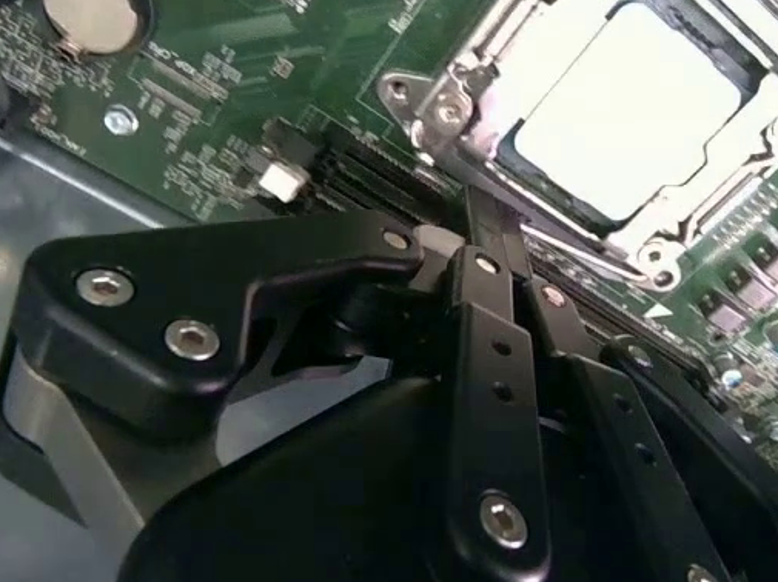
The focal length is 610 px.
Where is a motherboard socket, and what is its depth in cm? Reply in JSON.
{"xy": [446, 97], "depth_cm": 14.5}
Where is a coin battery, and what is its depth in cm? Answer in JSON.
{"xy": [91, 5], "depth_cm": 13.3}
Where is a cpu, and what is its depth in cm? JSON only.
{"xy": [630, 105], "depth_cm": 14.4}
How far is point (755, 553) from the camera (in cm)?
8.6
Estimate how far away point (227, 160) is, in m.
0.159
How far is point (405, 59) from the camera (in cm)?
14.6
